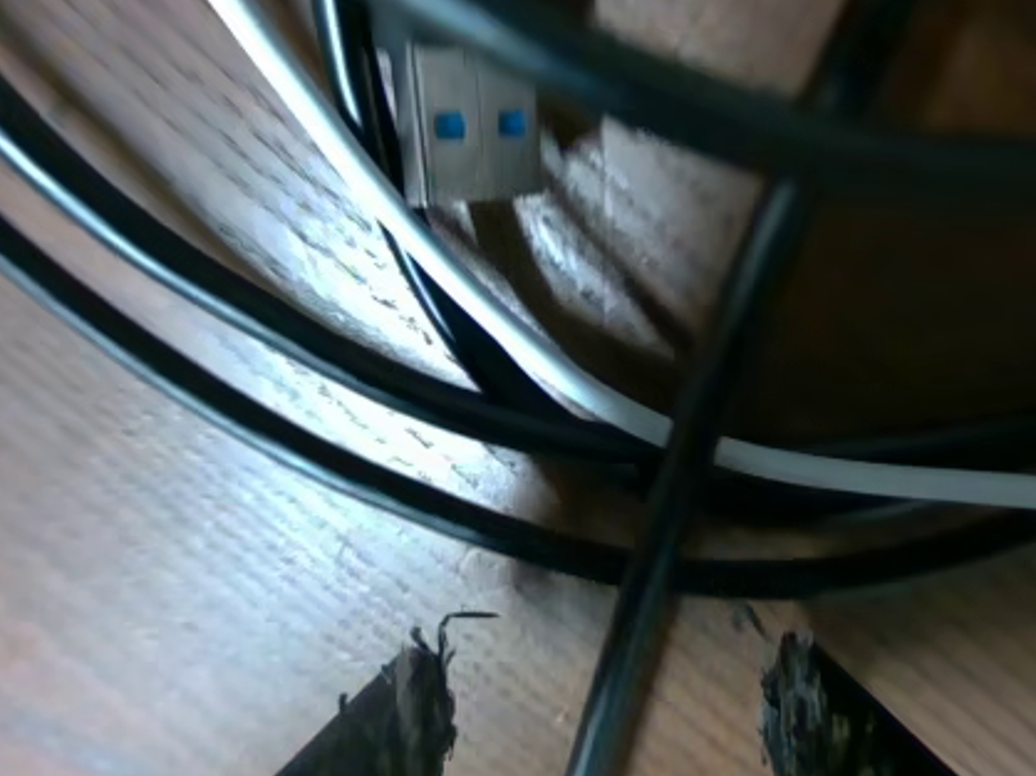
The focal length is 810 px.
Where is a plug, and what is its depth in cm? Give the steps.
Pixel: (464, 107)
Edge pixels: (462, 51), (473, 200)
Span in the image = √((473 - 462)² + (200 - 51)²) = 149 px
True span ≈ 1.4 cm
Depth = focal length · true span / span in the image = 810 · 1.4 / 149 = 7.6 cm
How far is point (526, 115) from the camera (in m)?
0.078
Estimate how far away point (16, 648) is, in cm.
14.3
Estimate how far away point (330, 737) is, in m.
0.072
